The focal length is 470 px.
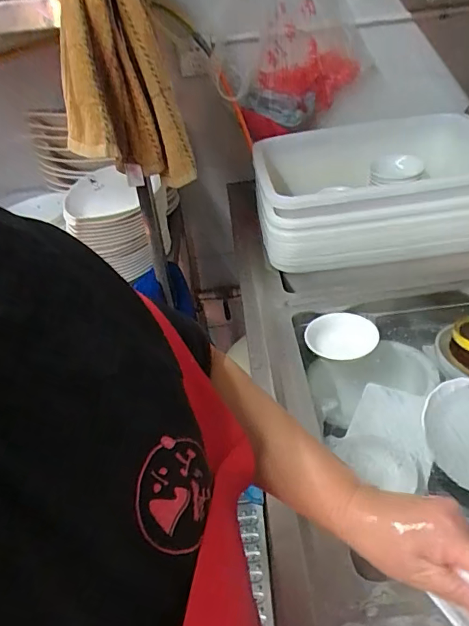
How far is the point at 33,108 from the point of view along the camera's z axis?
109.6cm

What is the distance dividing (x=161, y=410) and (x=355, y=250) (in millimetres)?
768

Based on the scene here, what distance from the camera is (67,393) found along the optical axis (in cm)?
24.2

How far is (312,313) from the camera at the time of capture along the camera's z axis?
903 millimetres

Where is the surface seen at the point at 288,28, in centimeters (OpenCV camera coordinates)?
(12.9, -66.6, 115.6)

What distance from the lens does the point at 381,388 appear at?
2.543ft

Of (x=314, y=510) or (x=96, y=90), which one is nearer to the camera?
(x=314, y=510)

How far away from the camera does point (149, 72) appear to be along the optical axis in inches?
31.29

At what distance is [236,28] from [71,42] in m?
0.587

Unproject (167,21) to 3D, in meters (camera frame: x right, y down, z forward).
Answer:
(-0.159, -0.696, 1.185)

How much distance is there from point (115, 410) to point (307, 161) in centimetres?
108.8

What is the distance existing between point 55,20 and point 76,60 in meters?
0.076

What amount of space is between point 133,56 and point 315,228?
431 millimetres

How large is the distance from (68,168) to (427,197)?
0.794m

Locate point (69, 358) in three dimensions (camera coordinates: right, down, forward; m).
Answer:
(-0.088, 0.025, 0.250)

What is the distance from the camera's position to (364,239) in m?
0.957

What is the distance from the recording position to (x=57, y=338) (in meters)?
0.249

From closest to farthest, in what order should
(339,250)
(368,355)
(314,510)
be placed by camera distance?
1. (314,510)
2. (368,355)
3. (339,250)

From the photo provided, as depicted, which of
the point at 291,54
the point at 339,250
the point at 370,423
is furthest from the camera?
the point at 291,54

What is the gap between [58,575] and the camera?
0.197 metres

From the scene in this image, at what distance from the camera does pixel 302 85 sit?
1.195 m

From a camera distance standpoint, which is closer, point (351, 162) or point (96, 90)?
point (96, 90)

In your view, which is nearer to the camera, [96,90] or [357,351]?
[96,90]
